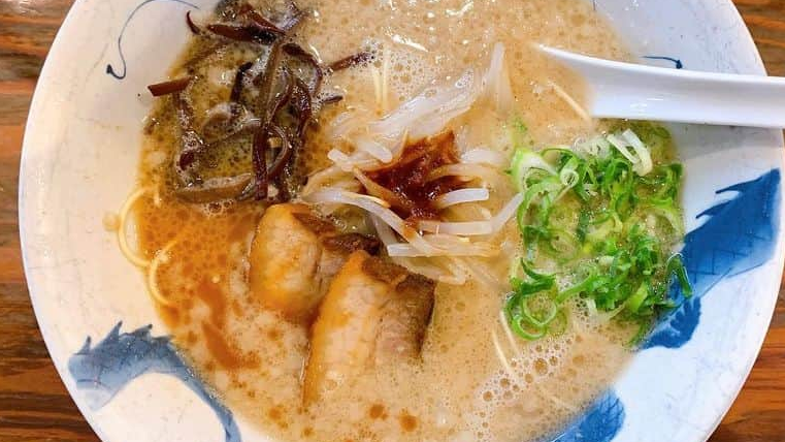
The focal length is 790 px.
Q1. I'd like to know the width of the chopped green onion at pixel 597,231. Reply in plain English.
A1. That'd be about 5.5 cm.

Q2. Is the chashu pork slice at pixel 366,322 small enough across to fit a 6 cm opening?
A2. Yes.

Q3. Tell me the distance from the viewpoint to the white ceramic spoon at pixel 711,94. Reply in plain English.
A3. That's 23.4 cm.

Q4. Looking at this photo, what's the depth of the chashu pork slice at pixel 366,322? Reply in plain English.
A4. Approximately 24.1 cm.

